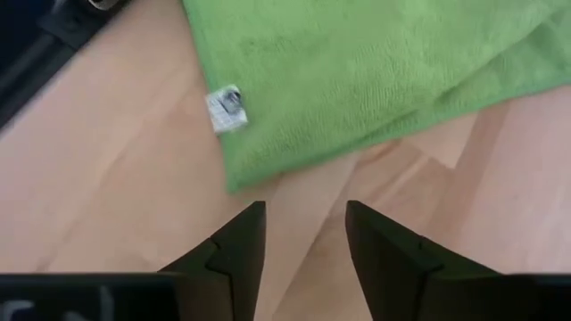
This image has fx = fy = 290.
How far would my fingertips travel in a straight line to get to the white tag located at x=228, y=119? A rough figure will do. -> 6 cm from the fingertips.
